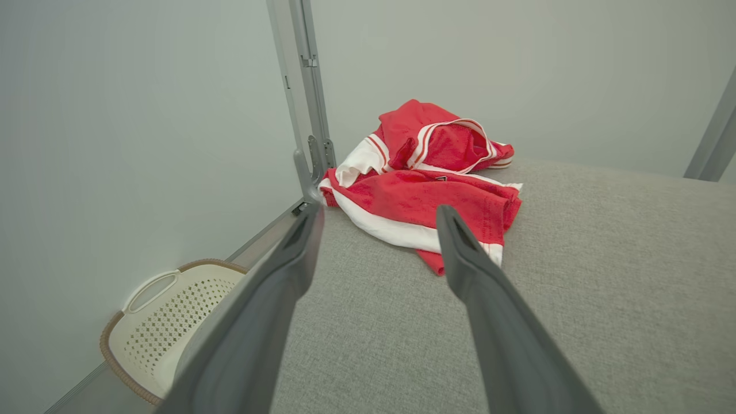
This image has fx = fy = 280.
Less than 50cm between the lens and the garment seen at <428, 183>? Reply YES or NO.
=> YES
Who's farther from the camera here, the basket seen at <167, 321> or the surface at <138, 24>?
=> the basket seen at <167, 321>
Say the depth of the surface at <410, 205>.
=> 29.6cm
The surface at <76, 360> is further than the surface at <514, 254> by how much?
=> 19.6cm
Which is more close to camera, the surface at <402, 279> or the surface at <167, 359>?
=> the surface at <402, 279>
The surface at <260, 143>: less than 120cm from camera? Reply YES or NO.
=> YES
